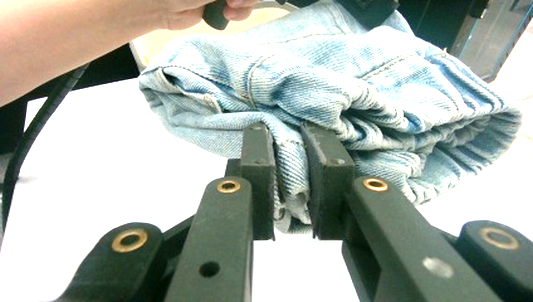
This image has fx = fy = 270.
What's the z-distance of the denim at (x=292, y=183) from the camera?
around 9.2 cm

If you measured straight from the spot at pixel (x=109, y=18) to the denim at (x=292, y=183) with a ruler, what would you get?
around 21.9 cm

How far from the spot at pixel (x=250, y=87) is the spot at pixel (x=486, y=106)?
around 10.9 cm

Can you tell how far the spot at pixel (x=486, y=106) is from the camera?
around 12.4 cm

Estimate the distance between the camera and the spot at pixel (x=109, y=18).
around 21.9 cm

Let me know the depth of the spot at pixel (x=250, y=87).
around 10.4 cm

